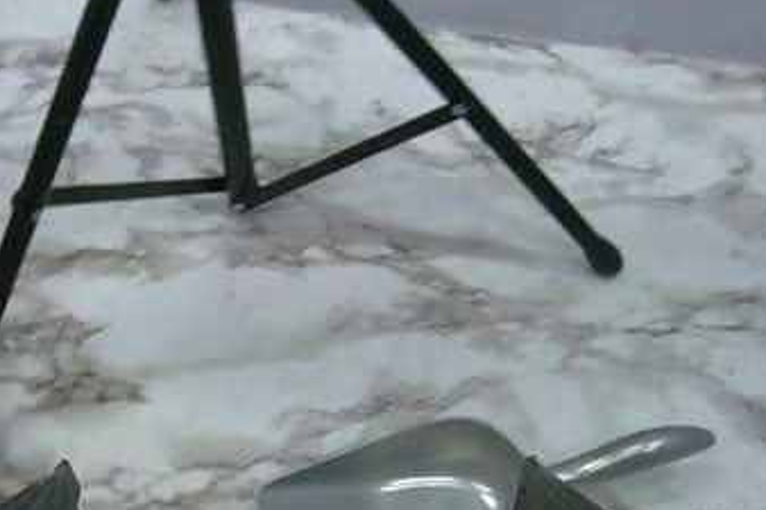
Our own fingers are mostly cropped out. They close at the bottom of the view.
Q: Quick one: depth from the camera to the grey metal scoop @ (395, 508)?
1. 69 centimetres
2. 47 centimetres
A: 2.
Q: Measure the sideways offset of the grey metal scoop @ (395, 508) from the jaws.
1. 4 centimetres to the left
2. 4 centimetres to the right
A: 2.
